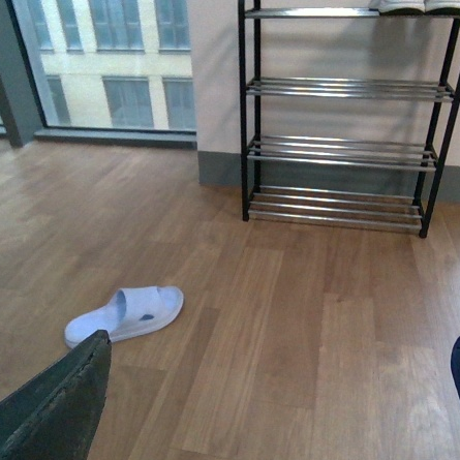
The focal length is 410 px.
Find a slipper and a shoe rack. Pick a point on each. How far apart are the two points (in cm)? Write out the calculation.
Slipper: at (136, 310), depth ≈ 82.7 cm
Shoe rack: at (403, 214), depth ≈ 123.4 cm
Offset across the image ≈ 72.8 cm
Depth offset = 123.4 - 82.7 = 40.7 cm
Distance = sqrt(offset across the image^2 + depth offset^2) = sqrt(72.8^2 + 40.7^2) = 83.4 cm
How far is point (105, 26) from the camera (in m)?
1.636
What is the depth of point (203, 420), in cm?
65.8
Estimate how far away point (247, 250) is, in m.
1.071
